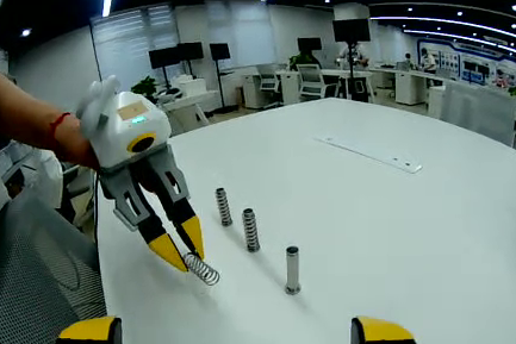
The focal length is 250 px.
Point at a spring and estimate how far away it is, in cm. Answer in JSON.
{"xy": [206, 273], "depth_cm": 24.5}
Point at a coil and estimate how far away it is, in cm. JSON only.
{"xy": [223, 204], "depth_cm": 35.8}
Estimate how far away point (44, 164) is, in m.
1.423
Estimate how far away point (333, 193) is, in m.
0.407
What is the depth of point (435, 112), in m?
1.845
